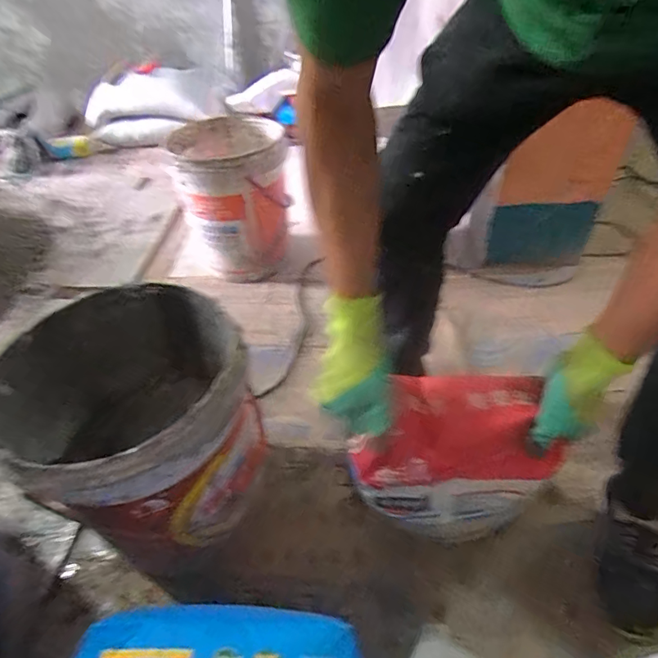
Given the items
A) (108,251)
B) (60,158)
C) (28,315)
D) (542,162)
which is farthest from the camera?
(60,158)

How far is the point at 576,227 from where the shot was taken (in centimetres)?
109.9

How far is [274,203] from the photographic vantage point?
1119 millimetres

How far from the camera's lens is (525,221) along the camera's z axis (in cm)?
111.2

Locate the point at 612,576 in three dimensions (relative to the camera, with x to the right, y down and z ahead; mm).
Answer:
(408, 355, 622)

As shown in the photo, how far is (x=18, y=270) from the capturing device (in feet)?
4.078

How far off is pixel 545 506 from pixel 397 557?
25.1 centimetres

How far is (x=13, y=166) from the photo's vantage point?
1.615m

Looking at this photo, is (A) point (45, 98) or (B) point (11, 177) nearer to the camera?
(B) point (11, 177)

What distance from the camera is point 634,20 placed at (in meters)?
0.384

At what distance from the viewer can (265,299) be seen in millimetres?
1122

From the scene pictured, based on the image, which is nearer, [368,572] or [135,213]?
[368,572]

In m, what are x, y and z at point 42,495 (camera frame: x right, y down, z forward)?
(-0.299, 0.174, 0.452)

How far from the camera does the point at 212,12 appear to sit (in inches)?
64.47

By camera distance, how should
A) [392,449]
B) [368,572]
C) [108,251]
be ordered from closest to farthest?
[392,449]
[368,572]
[108,251]

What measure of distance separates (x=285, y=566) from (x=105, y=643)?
30.3cm

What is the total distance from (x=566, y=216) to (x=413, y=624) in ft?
3.215

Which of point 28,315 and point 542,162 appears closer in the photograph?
point 542,162

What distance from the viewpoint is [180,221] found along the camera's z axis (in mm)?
1384

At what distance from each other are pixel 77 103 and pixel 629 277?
90.74 inches

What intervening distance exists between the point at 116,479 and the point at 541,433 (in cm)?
46.6

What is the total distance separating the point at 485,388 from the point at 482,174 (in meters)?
0.275

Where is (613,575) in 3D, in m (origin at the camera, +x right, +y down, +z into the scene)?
(0.410, 0.354, 0.622)
